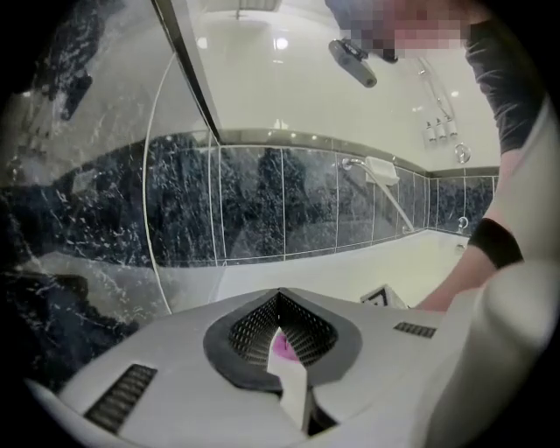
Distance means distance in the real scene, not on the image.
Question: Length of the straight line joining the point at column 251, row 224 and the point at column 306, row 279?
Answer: 260 mm

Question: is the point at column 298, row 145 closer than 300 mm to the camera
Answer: no

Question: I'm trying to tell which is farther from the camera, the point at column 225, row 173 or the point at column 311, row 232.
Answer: the point at column 311, row 232

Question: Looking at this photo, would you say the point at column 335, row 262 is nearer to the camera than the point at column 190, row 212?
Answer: no

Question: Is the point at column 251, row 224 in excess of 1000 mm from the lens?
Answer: no

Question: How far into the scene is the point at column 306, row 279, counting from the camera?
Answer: 395 mm

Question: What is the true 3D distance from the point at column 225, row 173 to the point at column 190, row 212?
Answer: 266 mm

